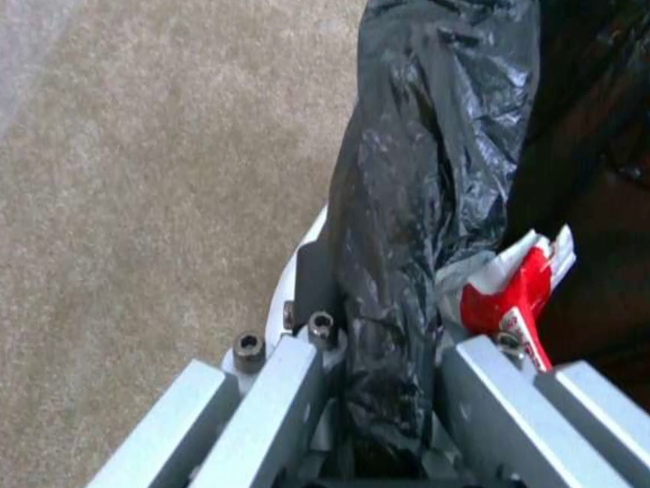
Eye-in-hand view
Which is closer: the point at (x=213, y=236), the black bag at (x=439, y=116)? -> black bag at (x=439, y=116)
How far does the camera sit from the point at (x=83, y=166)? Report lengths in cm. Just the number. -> 33.2
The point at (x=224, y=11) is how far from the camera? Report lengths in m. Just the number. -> 0.414
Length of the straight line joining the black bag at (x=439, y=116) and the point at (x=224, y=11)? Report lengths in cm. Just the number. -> 39.4
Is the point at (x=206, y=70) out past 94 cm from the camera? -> No.
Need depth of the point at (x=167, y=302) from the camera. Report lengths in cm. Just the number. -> 33.6
